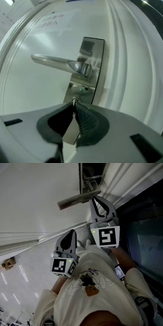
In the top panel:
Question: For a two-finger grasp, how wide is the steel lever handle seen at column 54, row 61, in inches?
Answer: ~0.8 in

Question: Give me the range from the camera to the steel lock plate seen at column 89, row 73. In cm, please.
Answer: ~9.2 cm

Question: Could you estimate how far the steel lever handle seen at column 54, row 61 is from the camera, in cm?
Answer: ~9.7 cm

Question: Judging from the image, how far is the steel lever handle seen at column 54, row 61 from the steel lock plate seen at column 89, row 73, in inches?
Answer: ~2.4 in

